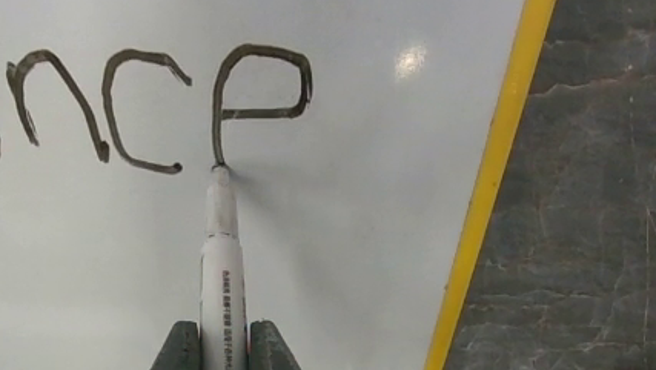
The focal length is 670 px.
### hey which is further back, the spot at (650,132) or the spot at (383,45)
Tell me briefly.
Probably the spot at (650,132).

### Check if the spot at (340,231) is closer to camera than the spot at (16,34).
Nope.

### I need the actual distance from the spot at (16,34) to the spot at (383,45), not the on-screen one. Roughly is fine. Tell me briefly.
Just about 86 millimeters.

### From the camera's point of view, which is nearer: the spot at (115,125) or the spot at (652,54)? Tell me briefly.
Looks like the spot at (115,125).

